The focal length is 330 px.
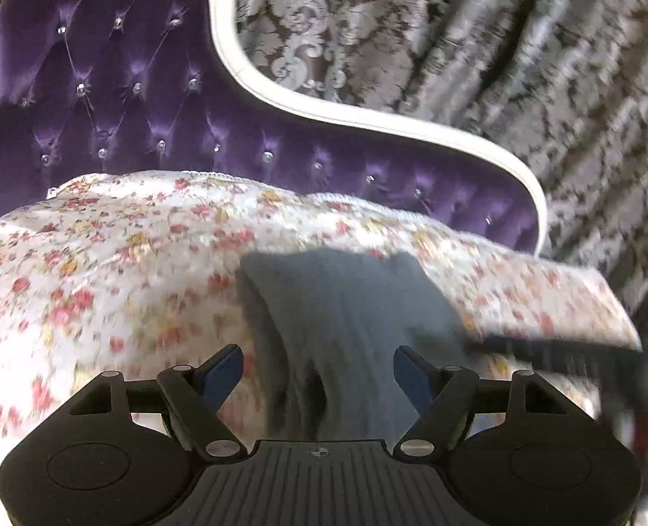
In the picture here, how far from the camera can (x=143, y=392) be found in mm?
80

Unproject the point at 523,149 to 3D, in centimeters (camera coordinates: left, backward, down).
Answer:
(-44.4, -60.6, -25.8)

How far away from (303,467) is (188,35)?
59.8 cm

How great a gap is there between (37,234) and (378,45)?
60.9 centimetres

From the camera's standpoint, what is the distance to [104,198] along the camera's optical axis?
39.4 cm

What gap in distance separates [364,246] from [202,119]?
0.34m

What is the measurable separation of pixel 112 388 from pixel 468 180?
0.66 metres

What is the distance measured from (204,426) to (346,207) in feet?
1.66

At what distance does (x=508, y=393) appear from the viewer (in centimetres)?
8.1

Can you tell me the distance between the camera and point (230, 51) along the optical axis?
1.547 ft

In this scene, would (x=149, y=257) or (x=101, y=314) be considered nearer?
(x=101, y=314)

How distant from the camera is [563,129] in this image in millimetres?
556

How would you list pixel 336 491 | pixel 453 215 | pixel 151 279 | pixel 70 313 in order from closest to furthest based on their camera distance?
pixel 336 491, pixel 70 313, pixel 151 279, pixel 453 215

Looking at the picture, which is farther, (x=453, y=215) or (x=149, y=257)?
(x=453, y=215)

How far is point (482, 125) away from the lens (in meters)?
0.55

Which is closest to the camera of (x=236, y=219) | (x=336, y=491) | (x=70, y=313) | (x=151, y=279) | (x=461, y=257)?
(x=336, y=491)

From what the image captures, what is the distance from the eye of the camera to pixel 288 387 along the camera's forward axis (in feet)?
0.76

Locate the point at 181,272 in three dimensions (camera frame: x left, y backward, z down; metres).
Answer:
(0.144, -0.312, 0.008)

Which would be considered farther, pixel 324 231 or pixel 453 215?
pixel 453 215

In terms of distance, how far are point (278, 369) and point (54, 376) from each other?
185mm

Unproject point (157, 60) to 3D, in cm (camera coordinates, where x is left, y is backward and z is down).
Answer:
(26.8, -41.2, -33.5)

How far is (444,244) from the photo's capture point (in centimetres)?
53.2

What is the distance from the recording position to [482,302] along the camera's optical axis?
17.11 inches
